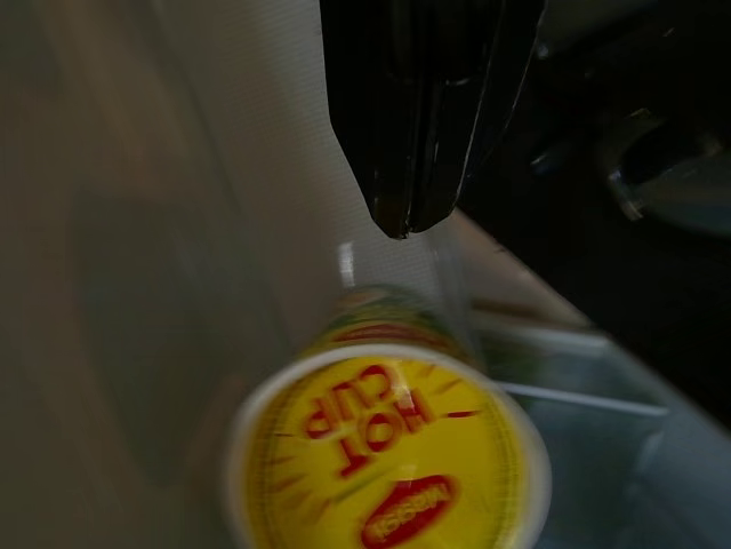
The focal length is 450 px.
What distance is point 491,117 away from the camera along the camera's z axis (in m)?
0.071

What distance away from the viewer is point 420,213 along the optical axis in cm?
9.0

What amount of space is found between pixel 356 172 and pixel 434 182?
14 mm

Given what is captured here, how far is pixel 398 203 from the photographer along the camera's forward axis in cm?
8.8

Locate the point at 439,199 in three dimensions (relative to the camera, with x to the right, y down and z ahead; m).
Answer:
(0.013, -0.016, 0.085)

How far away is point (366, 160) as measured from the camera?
0.079 meters

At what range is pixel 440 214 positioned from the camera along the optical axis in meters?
0.090

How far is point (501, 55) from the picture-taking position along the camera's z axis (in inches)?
2.49

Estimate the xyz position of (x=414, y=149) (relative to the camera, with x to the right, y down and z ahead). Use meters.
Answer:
(0.008, -0.022, 0.074)

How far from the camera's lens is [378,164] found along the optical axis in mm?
79

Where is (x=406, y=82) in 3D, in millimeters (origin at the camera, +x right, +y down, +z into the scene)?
(5, -29, 64)

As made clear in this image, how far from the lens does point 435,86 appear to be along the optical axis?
0.065 meters

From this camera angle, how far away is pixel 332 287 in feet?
0.789
